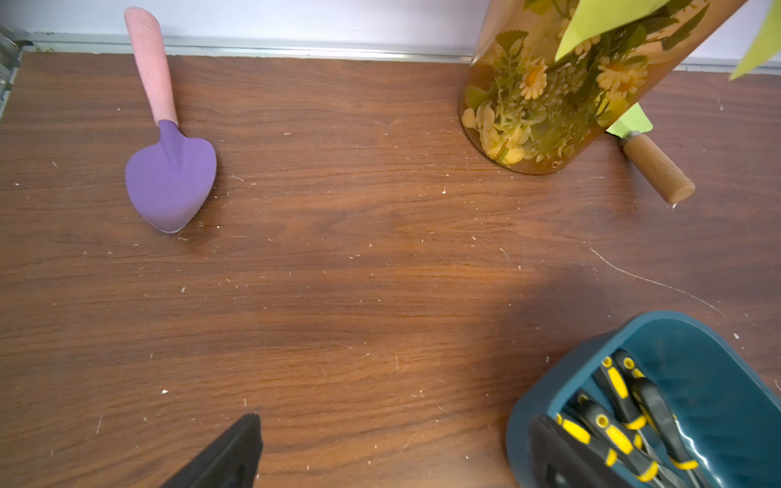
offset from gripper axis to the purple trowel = Left by 193 millimeters, up by 48 millimeters
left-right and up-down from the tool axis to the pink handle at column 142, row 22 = Left by 234 millimeters, up by 162 millimeters
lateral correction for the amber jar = Right by 127 millimeters
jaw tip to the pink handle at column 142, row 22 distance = 391 millimeters
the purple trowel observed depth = 242 millimeters
